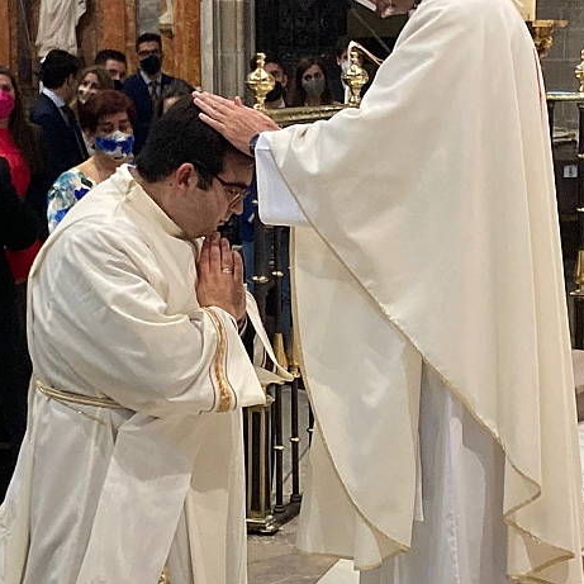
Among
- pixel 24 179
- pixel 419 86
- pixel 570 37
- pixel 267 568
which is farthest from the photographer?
pixel 570 37

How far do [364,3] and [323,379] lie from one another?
2.86 feet

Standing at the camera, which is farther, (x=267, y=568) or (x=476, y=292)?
(x=267, y=568)

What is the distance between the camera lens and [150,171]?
2888 mm

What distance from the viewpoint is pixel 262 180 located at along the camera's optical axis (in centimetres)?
291

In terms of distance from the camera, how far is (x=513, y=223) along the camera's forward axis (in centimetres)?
281

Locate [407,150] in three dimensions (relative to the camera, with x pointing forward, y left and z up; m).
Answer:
(2.80, -0.25, 0.30)

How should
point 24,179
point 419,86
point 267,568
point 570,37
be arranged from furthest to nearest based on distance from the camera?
point 570,37
point 24,179
point 267,568
point 419,86

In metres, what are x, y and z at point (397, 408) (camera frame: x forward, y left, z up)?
(2.85, -0.23, -0.25)

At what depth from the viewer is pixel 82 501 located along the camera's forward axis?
9.39ft

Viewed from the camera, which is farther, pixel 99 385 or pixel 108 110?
pixel 108 110

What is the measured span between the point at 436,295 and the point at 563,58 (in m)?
11.5

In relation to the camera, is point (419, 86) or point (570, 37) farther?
point (570, 37)

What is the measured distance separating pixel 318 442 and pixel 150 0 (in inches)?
416

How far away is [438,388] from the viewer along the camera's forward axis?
2.90m

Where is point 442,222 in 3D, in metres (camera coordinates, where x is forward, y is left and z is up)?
(2.79, -0.32, 0.15)

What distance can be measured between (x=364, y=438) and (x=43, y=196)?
283 cm

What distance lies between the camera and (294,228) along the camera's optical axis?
3031 mm

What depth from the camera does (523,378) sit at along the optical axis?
2823 mm

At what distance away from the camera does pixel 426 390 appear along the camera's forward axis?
9.59 ft

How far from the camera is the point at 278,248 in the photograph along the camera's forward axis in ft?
14.7

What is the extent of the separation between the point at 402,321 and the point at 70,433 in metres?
0.76

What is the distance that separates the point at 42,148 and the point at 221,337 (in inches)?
114
